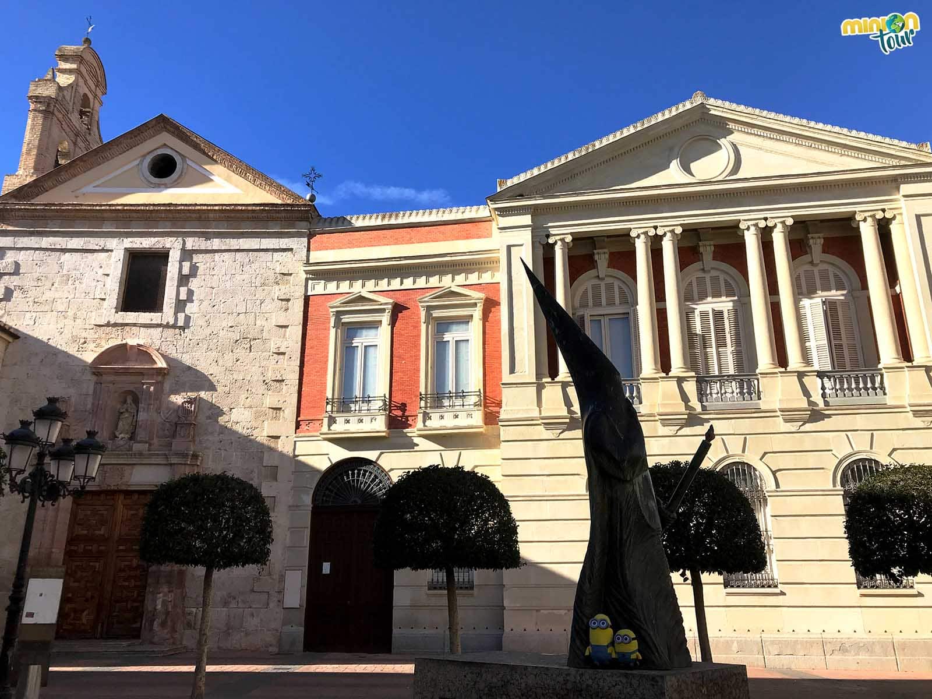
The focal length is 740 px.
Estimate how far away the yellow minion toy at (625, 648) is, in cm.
532.4
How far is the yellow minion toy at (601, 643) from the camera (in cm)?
539.8
